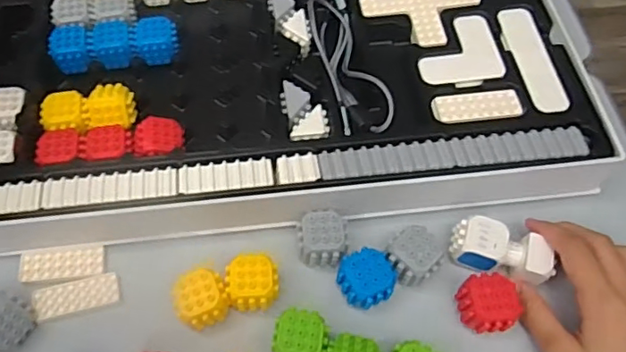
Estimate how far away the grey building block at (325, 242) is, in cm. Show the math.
Opposite edges: (322, 210), (322, 267)
True span: about 4.3 cm
Span in the image = 267 - 210 = 57 px
Focal length: about 550 px
Depth = focal length * true span / span in the image = 550 * 4.3 / 57 = 41.5 cm
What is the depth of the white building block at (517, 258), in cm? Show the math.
Opposite edges: (451, 235), (556, 271)
True span: about 8.1 cm
Span in the image = sqrt((556 - 451)^2 + (271 - 235)^2) = 111 px
Depth = focal length * true span / span in the image = 550 * 8.1 / 111 = 40.1 cm
